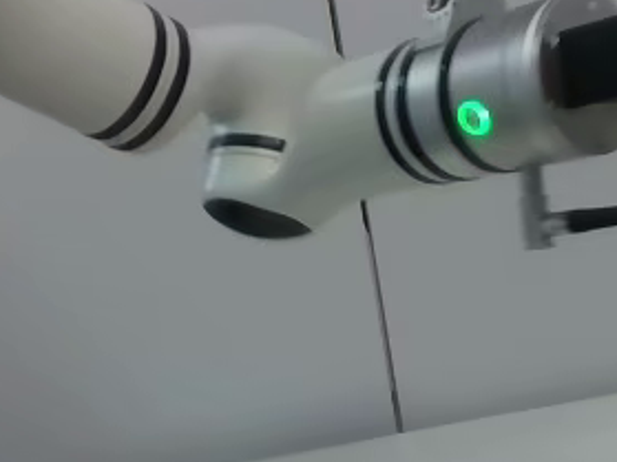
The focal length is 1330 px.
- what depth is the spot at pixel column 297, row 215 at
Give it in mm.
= 573
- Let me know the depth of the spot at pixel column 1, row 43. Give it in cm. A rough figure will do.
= 51
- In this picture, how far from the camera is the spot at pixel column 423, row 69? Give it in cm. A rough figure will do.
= 49
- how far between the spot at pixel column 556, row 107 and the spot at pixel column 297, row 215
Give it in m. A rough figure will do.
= 0.15
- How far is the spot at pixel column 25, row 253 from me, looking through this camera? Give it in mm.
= 849
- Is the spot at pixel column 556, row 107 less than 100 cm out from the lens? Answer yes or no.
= yes
